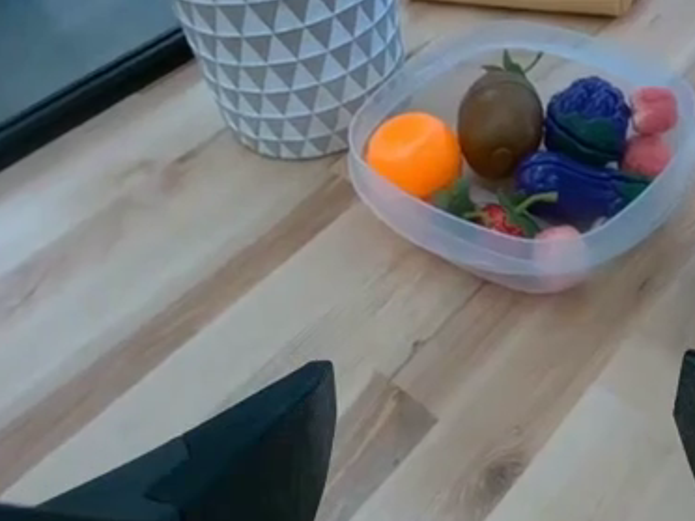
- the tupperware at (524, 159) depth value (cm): 32.4
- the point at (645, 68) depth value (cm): 33.5
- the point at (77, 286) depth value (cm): 37.4
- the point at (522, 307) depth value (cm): 30.0
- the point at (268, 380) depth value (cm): 30.5
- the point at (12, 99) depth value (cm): 227.3
